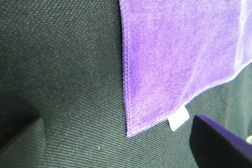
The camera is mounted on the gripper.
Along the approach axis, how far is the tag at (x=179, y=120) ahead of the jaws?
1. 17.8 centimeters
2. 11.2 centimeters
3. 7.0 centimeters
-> 3
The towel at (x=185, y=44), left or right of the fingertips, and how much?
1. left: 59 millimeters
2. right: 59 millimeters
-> 2
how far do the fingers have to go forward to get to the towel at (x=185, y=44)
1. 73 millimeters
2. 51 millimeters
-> 1
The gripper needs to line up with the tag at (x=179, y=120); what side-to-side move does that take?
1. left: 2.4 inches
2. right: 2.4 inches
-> 2
